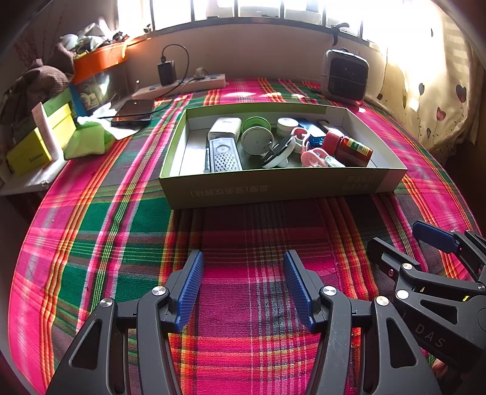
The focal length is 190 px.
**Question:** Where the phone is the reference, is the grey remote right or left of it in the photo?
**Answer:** right

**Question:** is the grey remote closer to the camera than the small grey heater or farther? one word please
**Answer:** closer

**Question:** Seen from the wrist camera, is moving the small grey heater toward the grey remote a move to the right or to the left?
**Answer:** left

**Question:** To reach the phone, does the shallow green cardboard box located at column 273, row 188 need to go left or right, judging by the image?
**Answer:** left

